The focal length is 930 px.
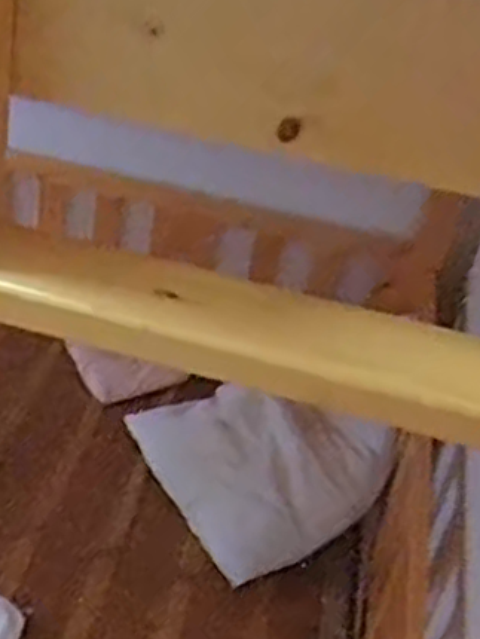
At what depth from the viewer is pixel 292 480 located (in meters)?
1.450

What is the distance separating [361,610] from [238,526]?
0.744 ft

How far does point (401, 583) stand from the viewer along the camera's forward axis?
1.322m

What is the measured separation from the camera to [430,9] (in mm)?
455

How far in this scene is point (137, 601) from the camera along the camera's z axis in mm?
1503

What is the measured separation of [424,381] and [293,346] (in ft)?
0.206

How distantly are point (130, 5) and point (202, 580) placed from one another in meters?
1.174

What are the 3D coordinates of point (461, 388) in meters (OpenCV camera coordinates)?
(0.102, 0.032, 0.449)

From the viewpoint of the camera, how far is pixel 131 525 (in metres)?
1.539

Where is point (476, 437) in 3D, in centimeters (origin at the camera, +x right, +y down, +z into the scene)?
(10.8, 5.5, 44.6)

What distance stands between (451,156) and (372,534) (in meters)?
0.950

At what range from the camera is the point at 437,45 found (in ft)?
1.552

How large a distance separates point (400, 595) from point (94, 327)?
983 millimetres

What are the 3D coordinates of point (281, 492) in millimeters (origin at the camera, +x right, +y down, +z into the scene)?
(62, 268, 1456)

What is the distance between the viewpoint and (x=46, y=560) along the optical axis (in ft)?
4.984

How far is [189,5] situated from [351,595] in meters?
1.113

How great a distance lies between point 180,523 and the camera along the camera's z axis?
1533 millimetres

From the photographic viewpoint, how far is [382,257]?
50.8 centimetres
